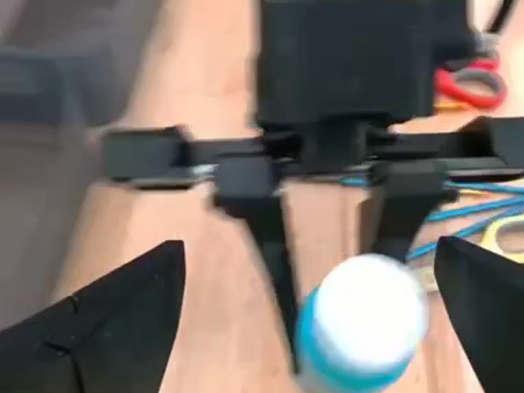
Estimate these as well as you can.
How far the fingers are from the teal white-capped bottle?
21 millimetres

